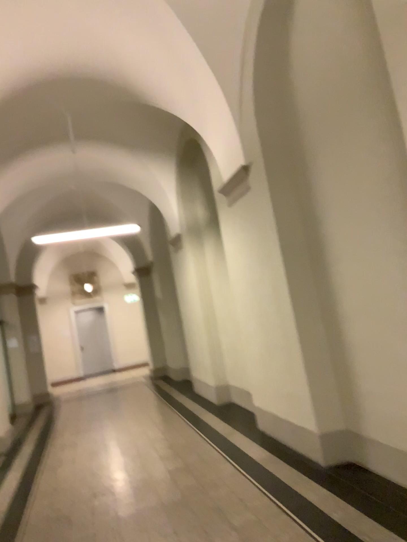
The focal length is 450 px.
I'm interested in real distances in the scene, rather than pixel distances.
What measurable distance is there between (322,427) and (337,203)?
6.70 ft

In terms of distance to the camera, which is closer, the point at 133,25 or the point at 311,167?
the point at 311,167

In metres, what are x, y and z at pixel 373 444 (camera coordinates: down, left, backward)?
(1.53, -1.45, -3.87)

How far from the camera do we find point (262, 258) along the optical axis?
4.98 metres

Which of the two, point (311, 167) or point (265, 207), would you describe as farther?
point (265, 207)

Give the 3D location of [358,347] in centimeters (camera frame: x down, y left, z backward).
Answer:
(70, -133, -388)

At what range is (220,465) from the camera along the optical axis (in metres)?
4.82

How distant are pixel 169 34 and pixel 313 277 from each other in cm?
282

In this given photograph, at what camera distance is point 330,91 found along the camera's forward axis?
3689 millimetres

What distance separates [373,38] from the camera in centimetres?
317

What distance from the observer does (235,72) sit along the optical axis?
15.1ft

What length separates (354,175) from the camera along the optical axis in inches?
141

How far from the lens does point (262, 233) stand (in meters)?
4.86

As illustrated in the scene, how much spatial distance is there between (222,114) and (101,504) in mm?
4129

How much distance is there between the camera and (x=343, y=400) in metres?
4.25

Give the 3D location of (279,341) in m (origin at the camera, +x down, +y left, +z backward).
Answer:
(0.81, -0.83, -4.86)

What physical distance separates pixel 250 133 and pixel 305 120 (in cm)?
73

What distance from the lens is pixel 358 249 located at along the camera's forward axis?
144 inches

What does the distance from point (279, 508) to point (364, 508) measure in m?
0.64

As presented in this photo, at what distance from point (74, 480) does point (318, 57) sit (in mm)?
4861
